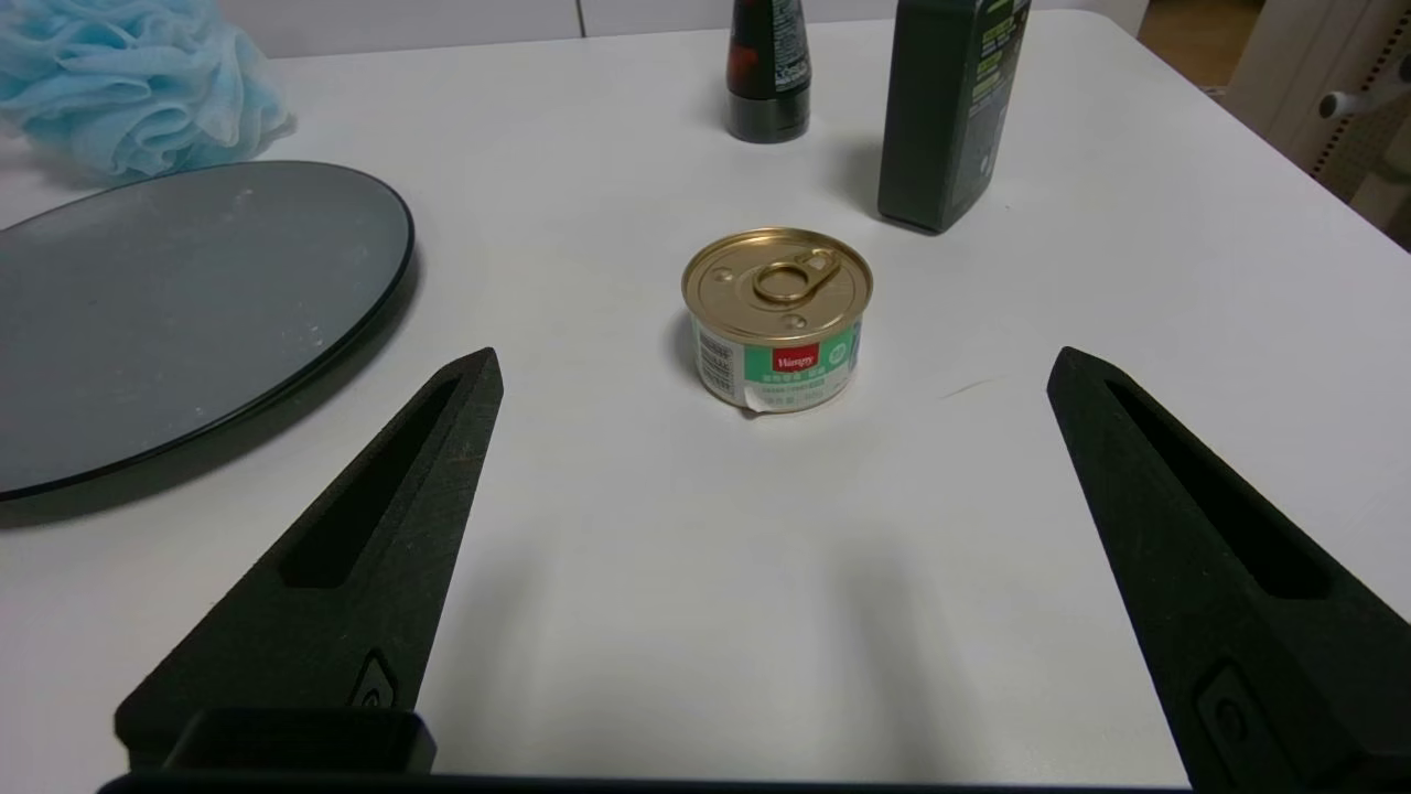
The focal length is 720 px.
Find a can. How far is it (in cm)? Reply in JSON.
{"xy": [777, 319], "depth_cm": 26.3}
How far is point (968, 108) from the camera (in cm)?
31.9
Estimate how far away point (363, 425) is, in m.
0.29
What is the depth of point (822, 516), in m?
0.25
